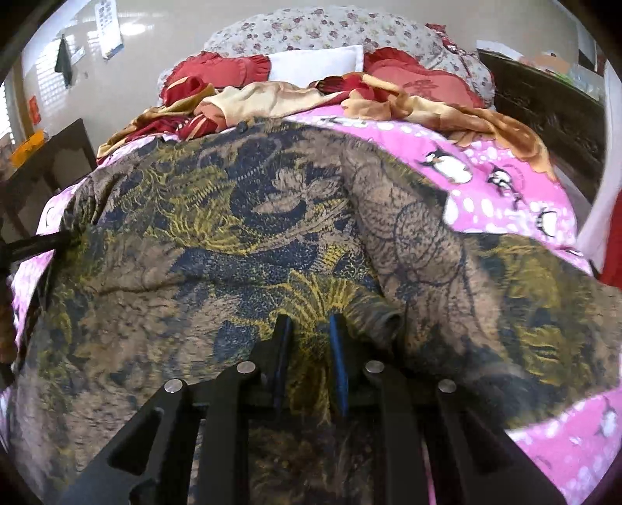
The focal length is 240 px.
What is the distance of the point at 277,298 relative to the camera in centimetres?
12.7

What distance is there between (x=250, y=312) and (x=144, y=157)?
0.237 metres

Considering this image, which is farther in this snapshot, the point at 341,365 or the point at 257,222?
the point at 257,222

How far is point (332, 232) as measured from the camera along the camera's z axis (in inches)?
5.45

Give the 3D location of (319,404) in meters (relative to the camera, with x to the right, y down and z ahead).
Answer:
(0.003, 0.067, 0.096)

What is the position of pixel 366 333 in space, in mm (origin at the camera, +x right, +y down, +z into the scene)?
(24, 31, 99)

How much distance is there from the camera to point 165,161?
0.198 meters

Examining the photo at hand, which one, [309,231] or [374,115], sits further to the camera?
[374,115]

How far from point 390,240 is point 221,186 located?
0.130 m

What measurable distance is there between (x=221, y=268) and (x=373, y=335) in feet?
0.315

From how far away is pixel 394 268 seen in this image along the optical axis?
0.335 feet

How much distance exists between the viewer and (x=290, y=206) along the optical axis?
0.487 feet

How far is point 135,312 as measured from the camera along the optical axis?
13.6 cm

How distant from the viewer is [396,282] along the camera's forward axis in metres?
0.103

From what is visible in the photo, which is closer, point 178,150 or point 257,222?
point 257,222

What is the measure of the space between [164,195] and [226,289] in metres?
0.120

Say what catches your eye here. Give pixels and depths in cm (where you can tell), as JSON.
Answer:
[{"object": "sleeve cuff", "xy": [384, 323], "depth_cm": 9.3}, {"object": "floral pillow", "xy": [331, 27]}, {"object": "pink penguin blanket", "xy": [505, 183], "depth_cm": 25.7}]

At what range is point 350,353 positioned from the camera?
0.086 m
